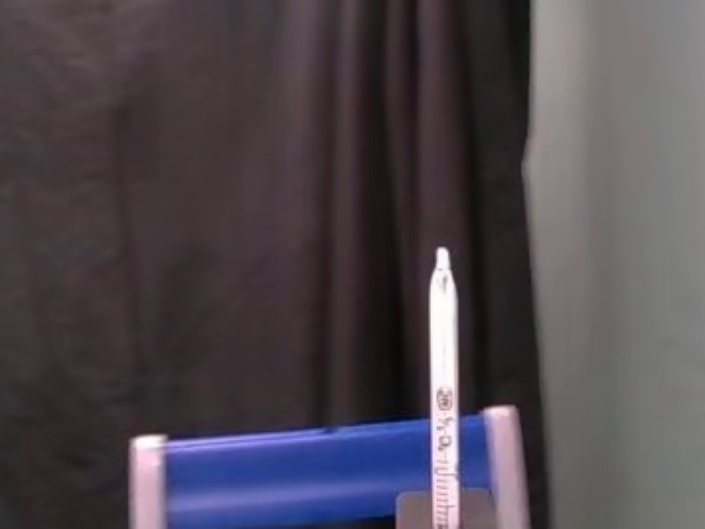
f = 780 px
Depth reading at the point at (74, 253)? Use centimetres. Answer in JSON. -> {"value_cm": 131.7}
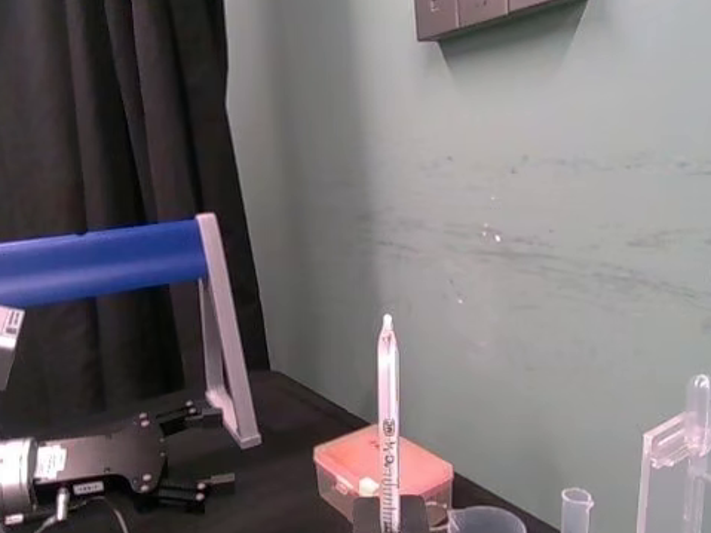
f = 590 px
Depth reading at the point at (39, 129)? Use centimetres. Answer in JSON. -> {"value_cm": 114.8}
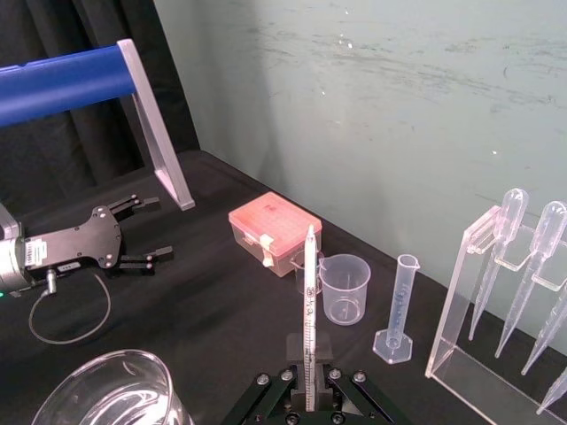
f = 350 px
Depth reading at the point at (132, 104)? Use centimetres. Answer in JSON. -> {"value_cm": 88.6}
